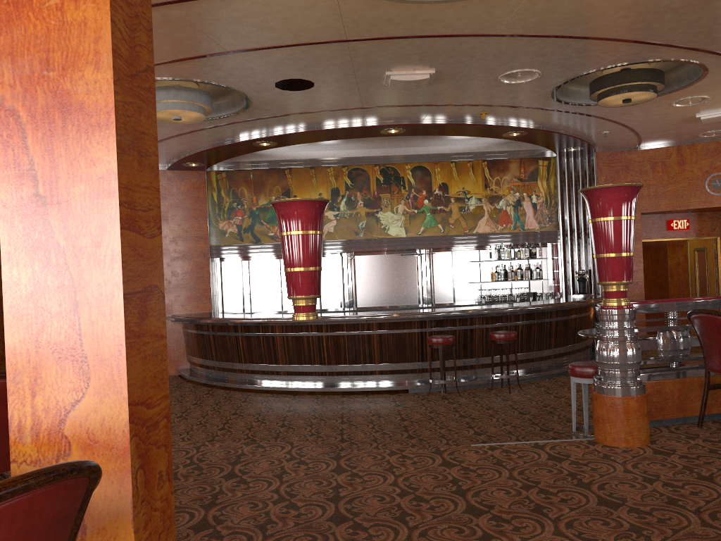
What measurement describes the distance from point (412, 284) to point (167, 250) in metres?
4.35

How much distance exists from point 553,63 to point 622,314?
3.45 meters

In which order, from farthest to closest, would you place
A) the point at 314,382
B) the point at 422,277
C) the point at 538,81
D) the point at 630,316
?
the point at 422,277
the point at 314,382
the point at 538,81
the point at 630,316

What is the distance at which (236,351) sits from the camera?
9032 millimetres

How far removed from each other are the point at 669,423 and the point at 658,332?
63cm

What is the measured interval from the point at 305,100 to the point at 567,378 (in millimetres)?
5126

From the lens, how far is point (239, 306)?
37.1ft

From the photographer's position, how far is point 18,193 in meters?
1.67

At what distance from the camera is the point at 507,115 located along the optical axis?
8.36 m

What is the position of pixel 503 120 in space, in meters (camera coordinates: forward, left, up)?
(8.59, -1.97, 2.19)

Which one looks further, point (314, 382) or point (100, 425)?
point (314, 382)

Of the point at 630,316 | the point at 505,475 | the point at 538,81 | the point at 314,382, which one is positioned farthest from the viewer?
the point at 314,382

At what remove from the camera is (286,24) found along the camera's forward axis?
5070 mm

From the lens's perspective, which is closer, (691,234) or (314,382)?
(314,382)

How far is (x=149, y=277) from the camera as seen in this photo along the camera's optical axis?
5.90 ft

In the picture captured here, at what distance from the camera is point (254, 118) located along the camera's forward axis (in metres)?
7.92

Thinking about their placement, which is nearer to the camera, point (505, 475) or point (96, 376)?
point (96, 376)

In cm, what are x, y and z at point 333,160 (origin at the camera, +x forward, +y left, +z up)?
(1107, 48, 211)

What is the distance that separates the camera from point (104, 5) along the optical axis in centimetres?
163

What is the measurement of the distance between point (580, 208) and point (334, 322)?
5365 mm

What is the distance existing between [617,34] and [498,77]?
137cm

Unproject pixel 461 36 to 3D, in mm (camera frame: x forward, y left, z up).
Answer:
(5479, -887, 2131)

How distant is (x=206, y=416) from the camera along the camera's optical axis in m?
7.24
